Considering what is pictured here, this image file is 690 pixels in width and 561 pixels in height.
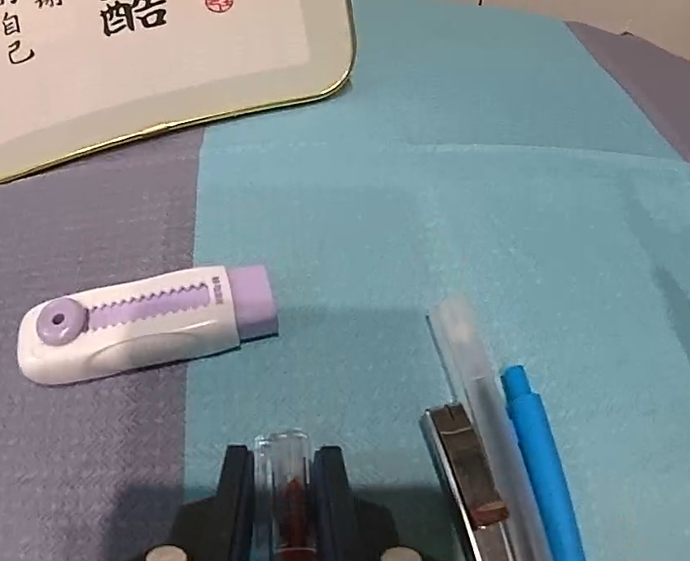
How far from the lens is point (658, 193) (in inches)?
8.24

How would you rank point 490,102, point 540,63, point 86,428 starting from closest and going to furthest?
point 86,428 < point 490,102 < point 540,63

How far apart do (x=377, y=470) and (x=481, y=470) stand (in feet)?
0.089

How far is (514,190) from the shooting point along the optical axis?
0.196 metres

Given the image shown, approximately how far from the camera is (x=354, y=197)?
18.4 centimetres

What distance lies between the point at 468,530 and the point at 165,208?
0.145m

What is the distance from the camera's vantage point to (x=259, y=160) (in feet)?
0.633

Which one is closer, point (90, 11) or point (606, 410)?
point (606, 410)

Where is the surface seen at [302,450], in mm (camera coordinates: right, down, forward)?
(-10, 42, 119)

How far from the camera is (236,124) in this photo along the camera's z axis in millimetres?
207

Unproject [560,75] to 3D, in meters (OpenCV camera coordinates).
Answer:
(0.132, -0.126, 0.270)

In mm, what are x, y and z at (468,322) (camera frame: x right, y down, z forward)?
(39, 12, 154)

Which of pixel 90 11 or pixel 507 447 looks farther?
pixel 90 11

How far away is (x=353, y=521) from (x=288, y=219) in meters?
0.112

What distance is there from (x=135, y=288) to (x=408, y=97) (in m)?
0.159

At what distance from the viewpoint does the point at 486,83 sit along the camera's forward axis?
0.248m

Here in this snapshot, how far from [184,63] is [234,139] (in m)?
0.040

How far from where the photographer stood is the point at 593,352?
0.497 feet

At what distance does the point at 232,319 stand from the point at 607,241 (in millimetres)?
147

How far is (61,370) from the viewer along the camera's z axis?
12.3 cm

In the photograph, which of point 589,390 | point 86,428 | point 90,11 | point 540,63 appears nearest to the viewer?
point 86,428

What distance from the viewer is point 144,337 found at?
0.128 metres

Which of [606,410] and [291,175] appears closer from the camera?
[606,410]
